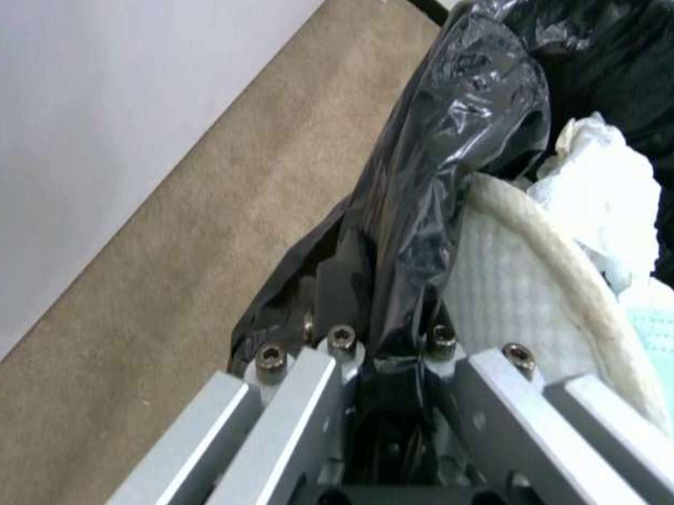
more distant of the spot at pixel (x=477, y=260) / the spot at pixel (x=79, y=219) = the spot at pixel (x=79, y=219)
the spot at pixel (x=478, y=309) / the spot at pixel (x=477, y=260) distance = 0.013 metres
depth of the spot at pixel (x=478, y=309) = 0.127 metres
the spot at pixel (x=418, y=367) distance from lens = 0.096 metres
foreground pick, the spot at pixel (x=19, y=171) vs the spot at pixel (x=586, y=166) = the spot at pixel (x=586, y=166)
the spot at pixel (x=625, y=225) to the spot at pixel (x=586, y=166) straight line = 0.020 metres
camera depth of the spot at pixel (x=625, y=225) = 0.121 metres
